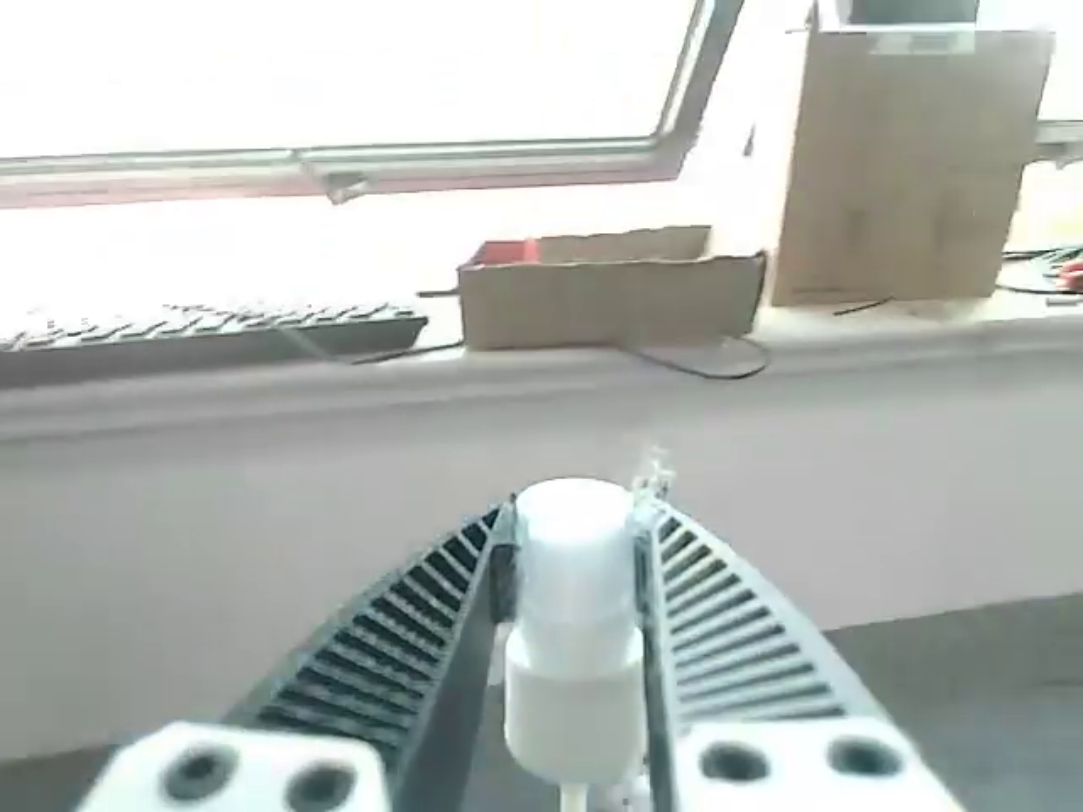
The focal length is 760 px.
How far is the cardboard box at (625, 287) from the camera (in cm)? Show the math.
Actual span ~ 19.4 cm
Opposite edges: (461, 294), (762, 282)
Span in pixels = sqrt((762 - 461)**2 + (294 - 282)**2) = 301 px
Distance = focal length * actual span / span in pixels = 760 * 19.4 / 301 = 49.0 cm
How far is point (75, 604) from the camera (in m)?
0.50
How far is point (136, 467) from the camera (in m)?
0.48
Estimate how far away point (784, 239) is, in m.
0.56
